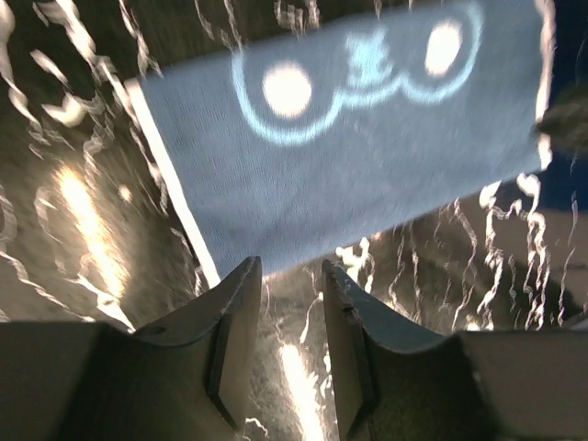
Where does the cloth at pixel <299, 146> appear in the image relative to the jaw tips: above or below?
above
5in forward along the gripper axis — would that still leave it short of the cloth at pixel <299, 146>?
no
